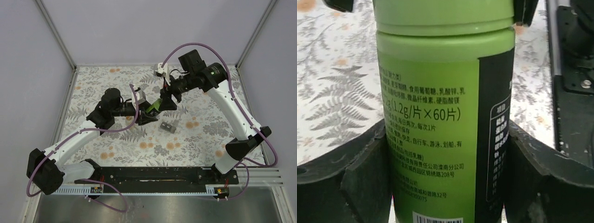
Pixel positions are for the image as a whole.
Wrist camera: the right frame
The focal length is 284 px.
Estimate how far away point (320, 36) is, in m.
0.51
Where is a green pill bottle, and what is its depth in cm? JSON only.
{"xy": [443, 83], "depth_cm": 8.6}
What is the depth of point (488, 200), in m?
0.11
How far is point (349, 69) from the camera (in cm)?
47.2
